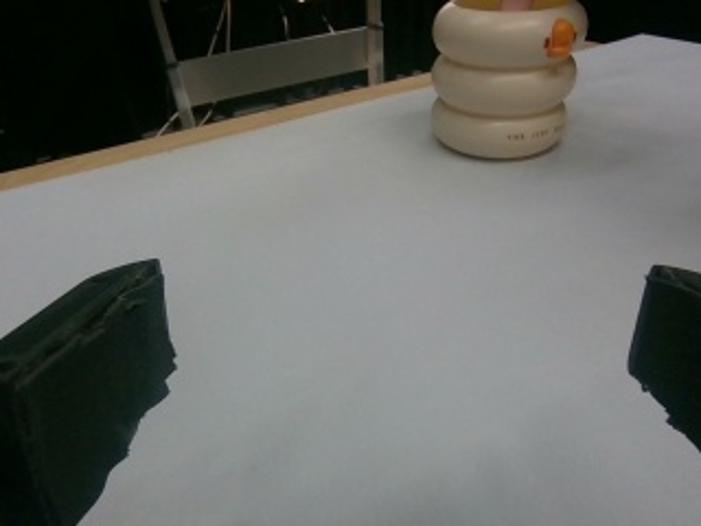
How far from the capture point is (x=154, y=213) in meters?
0.32

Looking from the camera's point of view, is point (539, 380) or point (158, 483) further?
point (539, 380)

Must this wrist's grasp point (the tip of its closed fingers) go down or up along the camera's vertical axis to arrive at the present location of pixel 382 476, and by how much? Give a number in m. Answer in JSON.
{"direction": "down", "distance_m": 0.068}

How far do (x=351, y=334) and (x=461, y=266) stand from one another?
0.07 m

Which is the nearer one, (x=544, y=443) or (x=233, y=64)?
(x=544, y=443)

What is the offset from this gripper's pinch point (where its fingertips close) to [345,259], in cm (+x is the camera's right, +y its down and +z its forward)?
(-1.4, -0.8, 15.2)

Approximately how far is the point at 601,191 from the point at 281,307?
220 millimetres

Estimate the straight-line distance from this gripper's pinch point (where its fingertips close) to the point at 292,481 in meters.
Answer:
0.09

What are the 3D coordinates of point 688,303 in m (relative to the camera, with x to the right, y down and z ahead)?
(0.055, 0.007, 0.076)

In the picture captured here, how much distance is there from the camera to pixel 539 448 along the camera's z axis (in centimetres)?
16.9

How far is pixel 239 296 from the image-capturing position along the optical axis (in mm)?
245

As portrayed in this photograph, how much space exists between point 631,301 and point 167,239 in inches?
10.18

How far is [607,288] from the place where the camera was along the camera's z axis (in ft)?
0.76

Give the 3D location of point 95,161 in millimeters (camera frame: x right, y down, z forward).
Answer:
(-240, -96, 445)

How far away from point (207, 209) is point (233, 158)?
0.252 feet

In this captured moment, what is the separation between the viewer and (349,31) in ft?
5.69

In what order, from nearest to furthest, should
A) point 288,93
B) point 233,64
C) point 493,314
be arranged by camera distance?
point 493,314 < point 233,64 < point 288,93

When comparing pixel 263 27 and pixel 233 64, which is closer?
pixel 233 64

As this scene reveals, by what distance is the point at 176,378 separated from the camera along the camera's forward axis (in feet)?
0.67

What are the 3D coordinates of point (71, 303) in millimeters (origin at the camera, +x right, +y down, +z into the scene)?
(-43, 6, 73)

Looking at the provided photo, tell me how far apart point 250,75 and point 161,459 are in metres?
1.70

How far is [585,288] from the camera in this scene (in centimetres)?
23.4

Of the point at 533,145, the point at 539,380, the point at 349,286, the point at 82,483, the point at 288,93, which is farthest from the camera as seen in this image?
the point at 288,93

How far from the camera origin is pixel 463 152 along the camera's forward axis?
35.3 centimetres

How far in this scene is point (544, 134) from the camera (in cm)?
33.3

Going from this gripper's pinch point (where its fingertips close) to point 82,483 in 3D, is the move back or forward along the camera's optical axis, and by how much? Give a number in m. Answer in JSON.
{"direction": "back", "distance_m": 0.046}

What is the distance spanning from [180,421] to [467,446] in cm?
11.1
